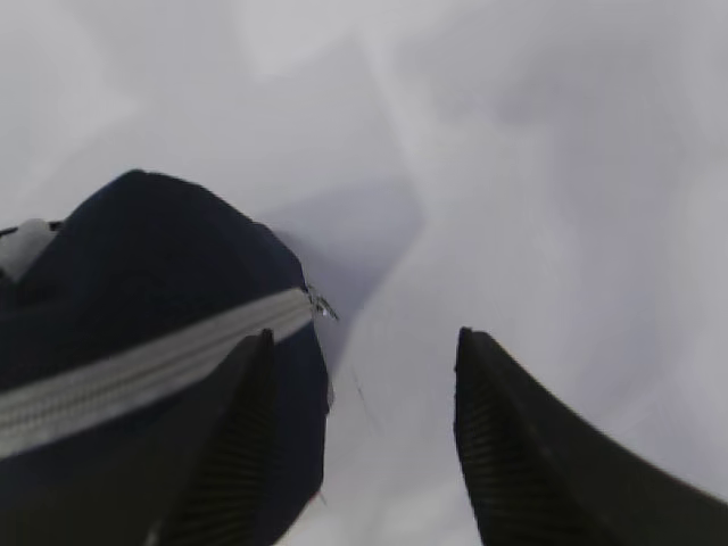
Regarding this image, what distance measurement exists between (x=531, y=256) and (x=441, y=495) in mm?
150

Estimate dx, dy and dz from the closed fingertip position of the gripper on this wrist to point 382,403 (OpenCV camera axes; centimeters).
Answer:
(1.1, 6.5, 21.2)

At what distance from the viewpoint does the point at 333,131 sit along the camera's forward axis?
1.259 ft

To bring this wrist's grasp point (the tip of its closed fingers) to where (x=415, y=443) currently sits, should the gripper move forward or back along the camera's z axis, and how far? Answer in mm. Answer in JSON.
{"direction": "forward", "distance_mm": 204}

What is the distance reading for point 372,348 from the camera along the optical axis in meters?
0.342

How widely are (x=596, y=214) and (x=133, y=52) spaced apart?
35.0 cm

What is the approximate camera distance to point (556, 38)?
384mm

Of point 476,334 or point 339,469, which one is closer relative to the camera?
point 476,334

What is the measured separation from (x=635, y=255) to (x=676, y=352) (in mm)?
60

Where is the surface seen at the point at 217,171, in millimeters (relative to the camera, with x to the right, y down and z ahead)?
(-103, -56, 388)

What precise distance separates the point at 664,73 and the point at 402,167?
18.2 cm

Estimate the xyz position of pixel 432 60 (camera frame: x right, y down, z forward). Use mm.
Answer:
(46, -133, 390)

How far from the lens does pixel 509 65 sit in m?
0.383

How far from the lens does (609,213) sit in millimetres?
347

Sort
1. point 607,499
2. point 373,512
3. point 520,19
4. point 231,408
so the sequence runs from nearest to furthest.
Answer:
point 607,499
point 231,408
point 373,512
point 520,19

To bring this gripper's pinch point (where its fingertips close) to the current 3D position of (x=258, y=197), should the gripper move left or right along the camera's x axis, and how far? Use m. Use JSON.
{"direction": "left", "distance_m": 0.072}

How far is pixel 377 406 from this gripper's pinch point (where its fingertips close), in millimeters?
222

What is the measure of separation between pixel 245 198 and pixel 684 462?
30.6cm

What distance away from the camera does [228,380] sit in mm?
95

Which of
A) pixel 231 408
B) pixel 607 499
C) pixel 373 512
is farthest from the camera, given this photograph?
pixel 373 512

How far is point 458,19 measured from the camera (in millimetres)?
397

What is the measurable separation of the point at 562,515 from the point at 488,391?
0.103ft

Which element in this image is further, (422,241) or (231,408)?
(422,241)

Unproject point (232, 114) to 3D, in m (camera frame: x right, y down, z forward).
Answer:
(-0.095, -0.098, 0.398)

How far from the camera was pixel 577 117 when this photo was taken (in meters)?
0.366

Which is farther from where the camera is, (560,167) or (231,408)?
(560,167)

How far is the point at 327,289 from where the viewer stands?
1.160ft
